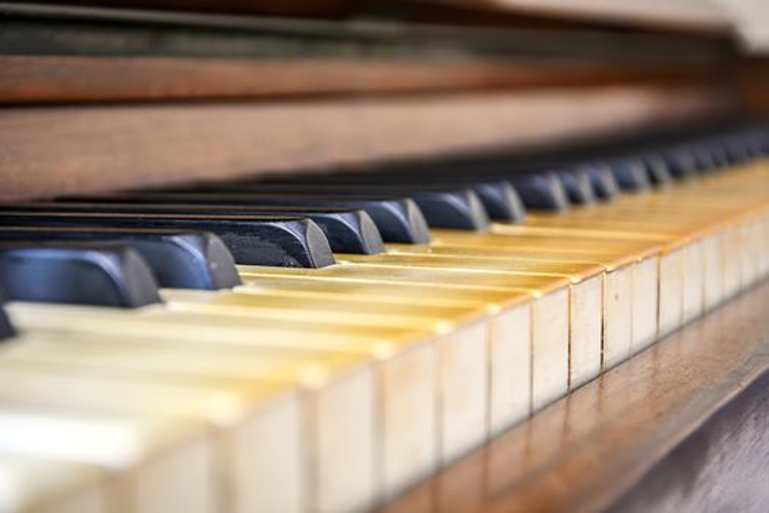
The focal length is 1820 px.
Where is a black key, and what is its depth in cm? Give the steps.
Position in the image: (328, 220)
Endpoints: (9, 205), (378, 232)
Span in the image = sqrt((378 - 9)**2 + (232 - 205)**2) = 370 px
Actual span ~ 7.5 cm
Distance = focal length * actual span / span in the image = 1820 * 7.5 / 370 = 36.9 cm
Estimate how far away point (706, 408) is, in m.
0.335
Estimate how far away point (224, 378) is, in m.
0.258
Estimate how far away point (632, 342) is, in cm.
37.0
